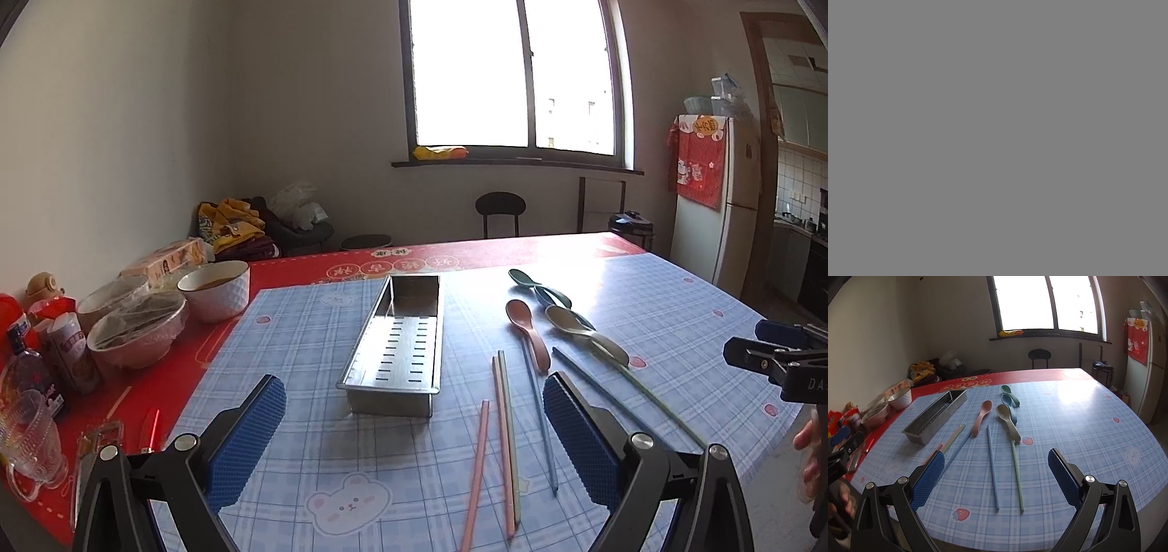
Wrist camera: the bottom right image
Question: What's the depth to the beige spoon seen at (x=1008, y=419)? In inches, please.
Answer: 13.8 inches

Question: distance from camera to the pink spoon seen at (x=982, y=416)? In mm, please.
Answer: 380 millimeters

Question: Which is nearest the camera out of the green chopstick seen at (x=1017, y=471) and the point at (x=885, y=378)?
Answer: the green chopstick seen at (x=1017, y=471)

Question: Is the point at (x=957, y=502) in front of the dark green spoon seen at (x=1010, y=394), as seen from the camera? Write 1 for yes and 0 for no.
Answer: 1

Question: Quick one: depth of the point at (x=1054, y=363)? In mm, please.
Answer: 1369 millimeters

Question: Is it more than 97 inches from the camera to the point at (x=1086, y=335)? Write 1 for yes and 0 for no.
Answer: 0

